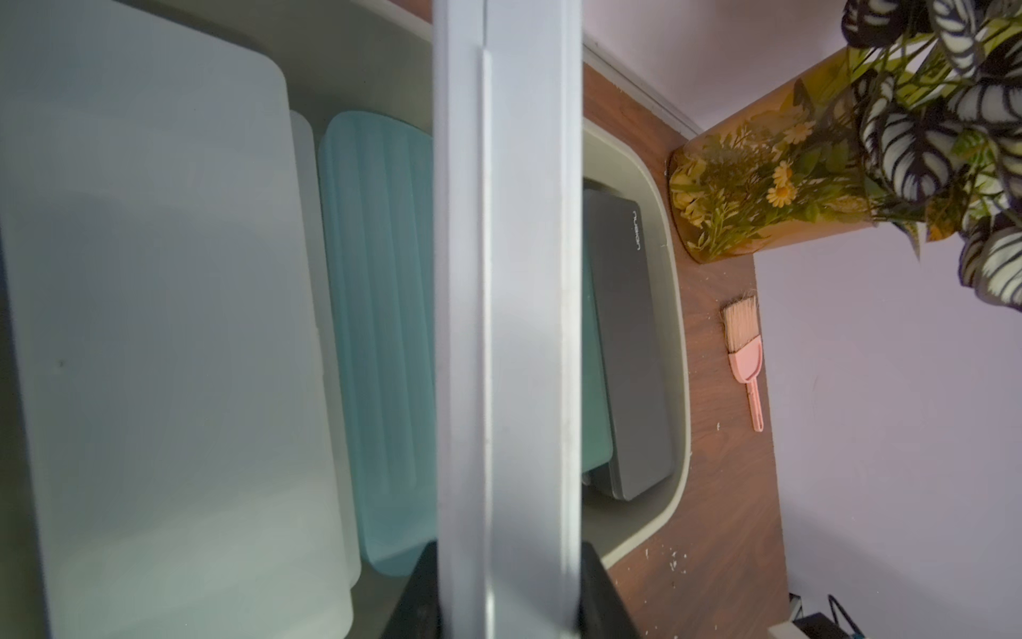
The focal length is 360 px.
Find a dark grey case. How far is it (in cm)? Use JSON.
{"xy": [640, 464], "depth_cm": 25.8}
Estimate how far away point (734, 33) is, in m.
0.373
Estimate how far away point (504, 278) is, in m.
0.067
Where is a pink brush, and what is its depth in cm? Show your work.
Position in the image: (743, 338)
Edges: (738, 301), (754, 430)
Size in pixels = √((754 − 738)² + (430 − 301)²) = 130 px
Actual size ≈ 19.4 cm
Distance = focal length × actual size ÷ size in pixels = 360 × 19.4 ÷ 130 = 53.7 cm
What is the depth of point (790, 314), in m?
0.635
